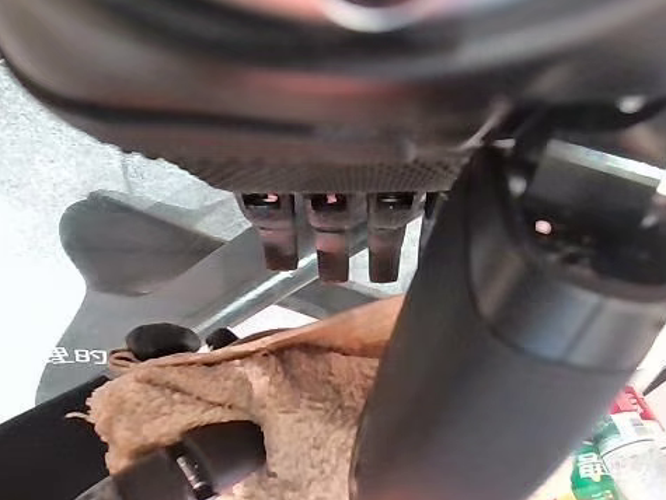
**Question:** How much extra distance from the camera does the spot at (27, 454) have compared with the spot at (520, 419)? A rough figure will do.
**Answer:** The front-to-back separation from the spot at (520, 419) back to the spot at (27, 454) is 13 centimetres.

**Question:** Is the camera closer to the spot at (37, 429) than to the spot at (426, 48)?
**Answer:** No

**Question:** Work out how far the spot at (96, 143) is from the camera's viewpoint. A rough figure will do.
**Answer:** Relative to the camera, the spot at (96, 143) sits at a depth of 66 centimetres.

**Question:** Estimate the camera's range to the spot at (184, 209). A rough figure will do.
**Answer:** Along the camera's viewing axis, the spot at (184, 209) is 76 centimetres out.

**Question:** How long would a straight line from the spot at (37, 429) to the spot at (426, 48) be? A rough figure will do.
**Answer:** distance from the spot at (37, 429) to the spot at (426, 48) is roughly 24 centimetres

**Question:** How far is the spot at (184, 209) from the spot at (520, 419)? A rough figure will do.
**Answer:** The straight-line distance between the spot at (184, 209) and the spot at (520, 419) is 76 centimetres.

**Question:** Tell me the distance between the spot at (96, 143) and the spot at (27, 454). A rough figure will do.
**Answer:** In the real scene, the spot at (96, 143) and the spot at (27, 454) are separated by 57 centimetres, point to point.

